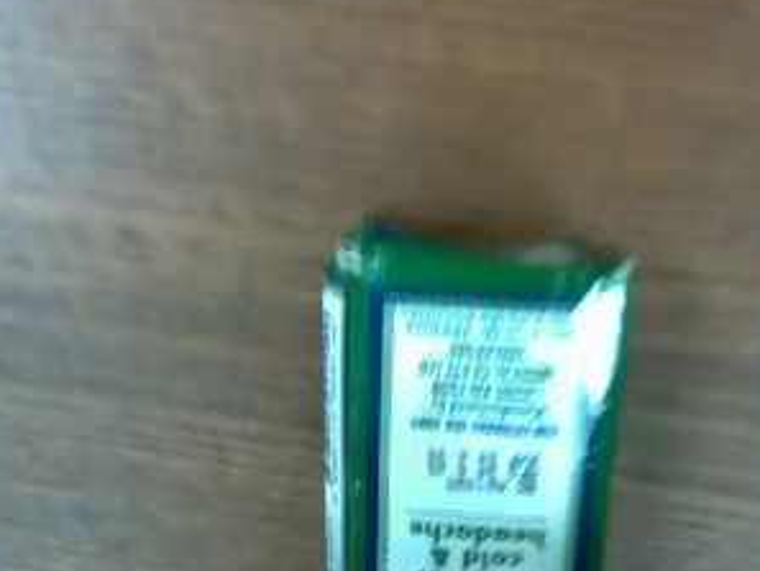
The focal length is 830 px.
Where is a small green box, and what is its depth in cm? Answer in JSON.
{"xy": [472, 495], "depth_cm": 9.6}
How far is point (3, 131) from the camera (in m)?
0.12
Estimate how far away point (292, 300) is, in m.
0.12
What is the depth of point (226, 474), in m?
0.13
